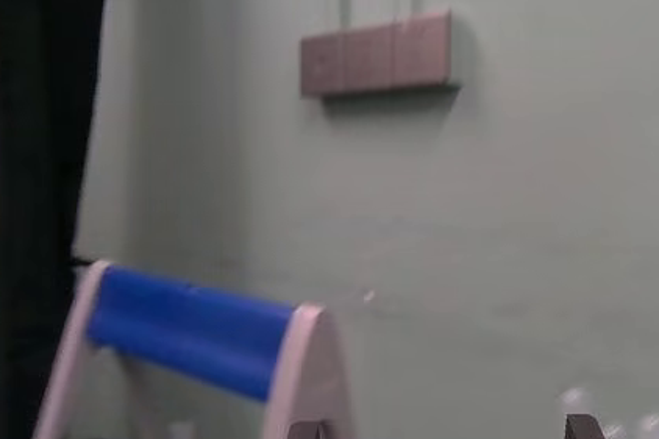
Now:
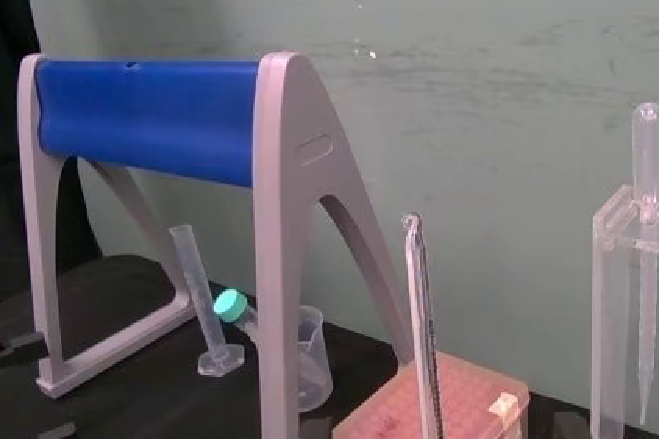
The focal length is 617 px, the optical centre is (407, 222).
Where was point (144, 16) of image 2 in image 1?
[177, 225]
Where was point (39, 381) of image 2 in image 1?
out of view
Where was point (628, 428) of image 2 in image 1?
out of view
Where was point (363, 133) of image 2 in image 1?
[348, 362]
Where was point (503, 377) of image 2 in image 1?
out of view
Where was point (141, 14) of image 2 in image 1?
[174, 224]
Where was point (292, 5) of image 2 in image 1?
[309, 243]
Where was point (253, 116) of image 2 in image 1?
[281, 348]
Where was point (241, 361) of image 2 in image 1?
out of view
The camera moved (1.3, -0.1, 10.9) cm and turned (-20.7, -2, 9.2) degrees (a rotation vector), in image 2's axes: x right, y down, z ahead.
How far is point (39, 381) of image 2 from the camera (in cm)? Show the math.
Same point in image 1: out of view, so can't triangulate
Estimated depth ~ 53.9 cm
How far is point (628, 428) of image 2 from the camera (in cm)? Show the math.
Same point in image 1: out of view, so can't triangulate
Estimated depth ~ 41.3 cm
